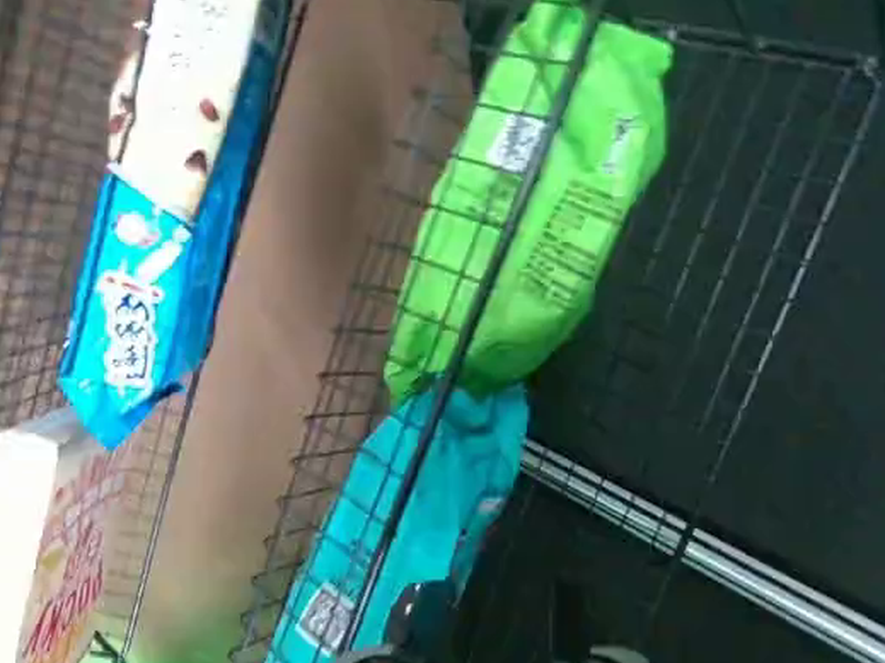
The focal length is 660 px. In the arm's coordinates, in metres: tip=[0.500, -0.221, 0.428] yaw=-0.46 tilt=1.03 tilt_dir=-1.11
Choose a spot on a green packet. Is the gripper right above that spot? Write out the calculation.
Green packet: at (606, 152)
Where the gripper would land: left of the picture
Offset right in the picture ≈ 0.086 m
Offset up in the picture ≈ 0.078 m
Picture right, in the arm's axes = (cos(yaw), sin(yaw)) = (cos(-0.46), sin(-0.46)) = (0.896, -0.444)
Picture up, in the arm's axes = (-sin(yaw), cos(yaw)) = (0.444, 0.896)
Move = offset right * picture right + offset up * picture up = 0.086 * (0.896, -0.444) + 0.078 * (0.444, 0.896) = (0.112, 0.032) m
Goal = tip + move = (0.500, -0.221) + (0.112, 0.032) = (0.612, -0.189) m
Distance to move = sqrt(0.112^2 + 0.032^2) = 0.116 m
Lined up (within 0.02 m)? 0.116 >= 0.02, so no
